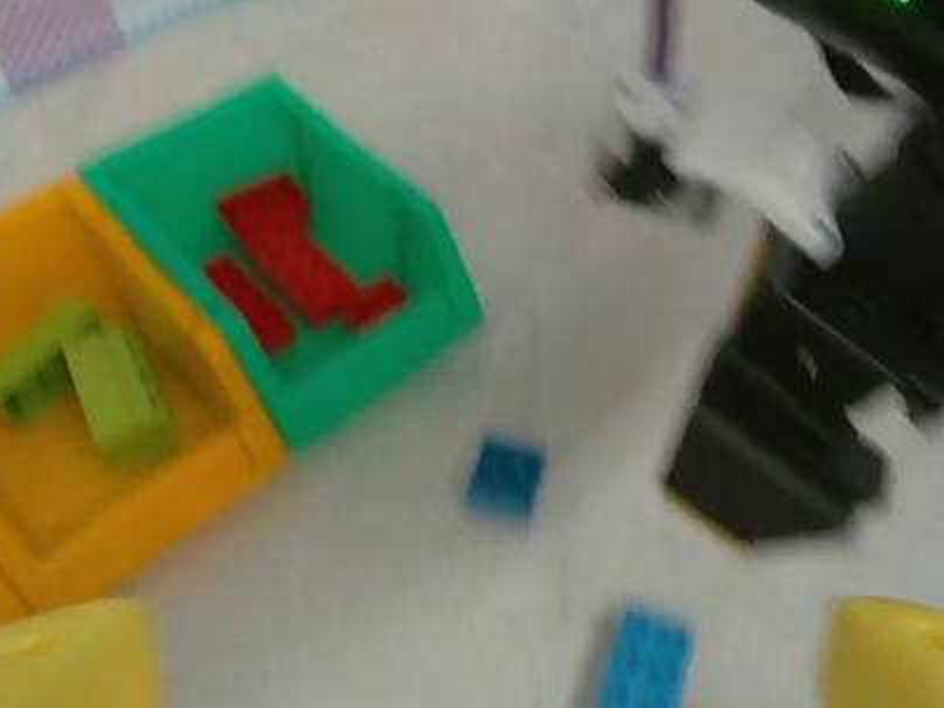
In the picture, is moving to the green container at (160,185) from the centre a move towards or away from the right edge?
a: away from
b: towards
a
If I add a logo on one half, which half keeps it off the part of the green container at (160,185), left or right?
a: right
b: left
a
